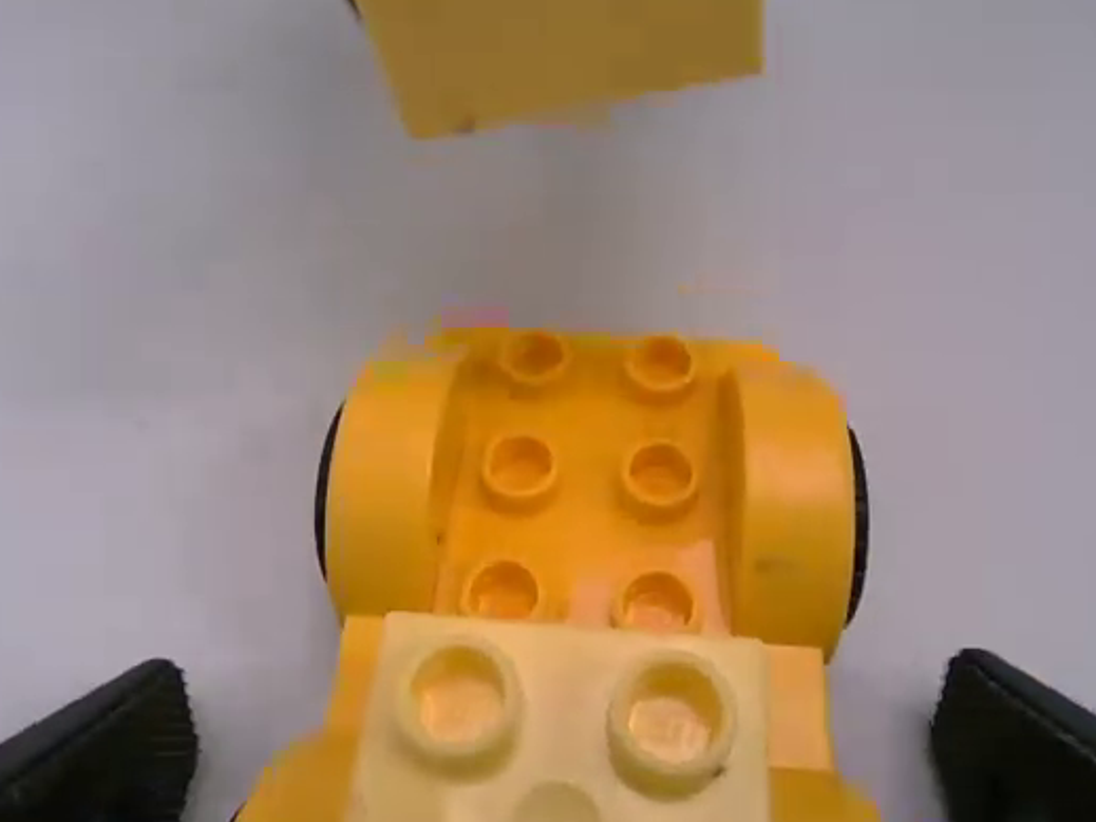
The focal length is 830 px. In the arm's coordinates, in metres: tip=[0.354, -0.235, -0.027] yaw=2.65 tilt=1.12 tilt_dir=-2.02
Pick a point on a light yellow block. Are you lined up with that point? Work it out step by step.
Light yellow block: pixel (554, 744)
Going straight down, the gripper lands at: (565, 702)
Error right in the image ≈ 0.002 m
Error up in the image ≈ -0.012 m
Image right, in the arm's axes = (cos(yaw), sin(yaw)) = (cos(2.65), sin(2.65)) = (-0.882, 0.472)
Image up, in the arm's axes = (-sin(yaw), cos(yaw)) = (-0.472, -0.882)
Move = error right × image right + error up × image up = 0.002 × (-0.882, 0.472) + (-0.012) × (-0.472, -0.882) = (0.004, 0.012) m
New position = tip + move = (0.354, -0.235) + (0.004, 0.012) = (0.358, -0.223) m
Distance to move = √(0.004² + 0.012²) = 0.013 m
Lined up (within 0.02 m)? 0.013 < 0.02, so yes
